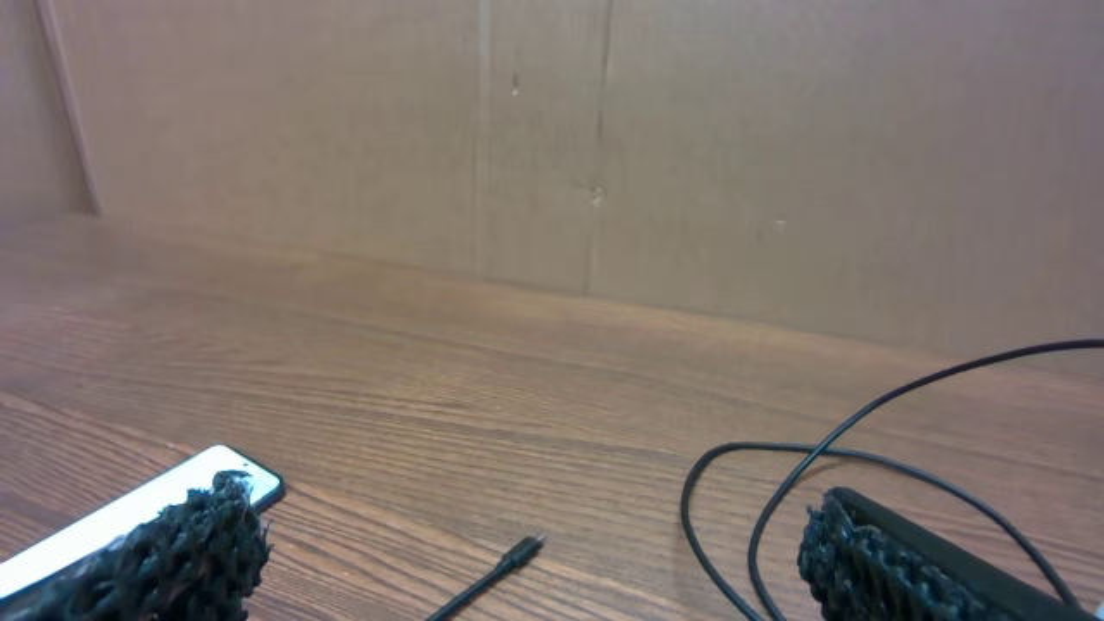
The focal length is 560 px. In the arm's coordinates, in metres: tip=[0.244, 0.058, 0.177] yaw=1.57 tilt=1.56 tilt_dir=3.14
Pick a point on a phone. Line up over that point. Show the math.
Phone: pixel (106, 525)
Going straight down, the gripper lands: below the image
Gap right in the image: about -0.256 m
Gap up in the image: about 0.171 m
Image right, in the arm's axes = (cos(yaw), sin(yaw)) = (cos(1.57), sin(1.57)) = (0.001, 1.000)
Image up, in the arm's axes = (-sin(yaw), cos(yaw)) = (-1.000, 0.001)
Move = gap right * image right + gap up * image up = -0.256 * (0.001, 1.000) + 0.171 * (-1.000, 0.001) = (-0.171, -0.256) m
Goal = tip + move = (0.244, 0.058) + (-0.171, -0.256) = (0.073, -0.198) m
Length of the move = sqrt((-0.171)^2 + (-0.256)^2) = 0.308 m
Lined up before moving (within 0.02 m)? 0.308 >= 0.02, so no
